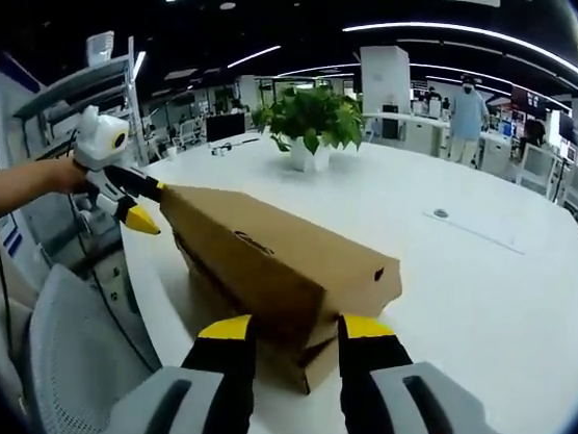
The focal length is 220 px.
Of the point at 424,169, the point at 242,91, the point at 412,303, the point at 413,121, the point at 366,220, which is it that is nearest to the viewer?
the point at 412,303

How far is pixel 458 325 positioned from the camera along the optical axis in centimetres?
20.3

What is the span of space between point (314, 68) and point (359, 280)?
6819mm

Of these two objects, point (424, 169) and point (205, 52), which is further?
point (205, 52)

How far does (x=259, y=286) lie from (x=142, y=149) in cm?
219.9

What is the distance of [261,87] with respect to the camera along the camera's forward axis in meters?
5.605

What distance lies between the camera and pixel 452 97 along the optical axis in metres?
1.755

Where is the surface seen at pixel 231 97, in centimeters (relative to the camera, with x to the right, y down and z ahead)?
(-178.8, -367.2, 585.7)

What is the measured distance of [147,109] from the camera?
492.8cm

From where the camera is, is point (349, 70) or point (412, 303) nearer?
point (412, 303)

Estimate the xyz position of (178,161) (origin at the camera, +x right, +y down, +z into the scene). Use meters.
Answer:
(-0.684, -0.341, 1.202)

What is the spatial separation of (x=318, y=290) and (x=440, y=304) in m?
0.264

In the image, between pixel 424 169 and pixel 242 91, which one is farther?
pixel 242 91

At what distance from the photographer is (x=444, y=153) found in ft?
8.607

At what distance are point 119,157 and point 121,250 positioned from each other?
2121mm

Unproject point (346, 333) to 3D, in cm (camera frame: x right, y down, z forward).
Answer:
(2.5, 5.2, 8.5)

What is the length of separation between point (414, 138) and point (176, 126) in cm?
605.9

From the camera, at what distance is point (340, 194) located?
0.575 meters

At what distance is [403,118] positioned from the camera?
2677mm

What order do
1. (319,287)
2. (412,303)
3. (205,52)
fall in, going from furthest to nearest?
(205,52) > (412,303) > (319,287)

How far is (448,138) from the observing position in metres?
2.197

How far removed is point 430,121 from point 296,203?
3.165 meters

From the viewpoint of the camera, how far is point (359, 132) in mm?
646
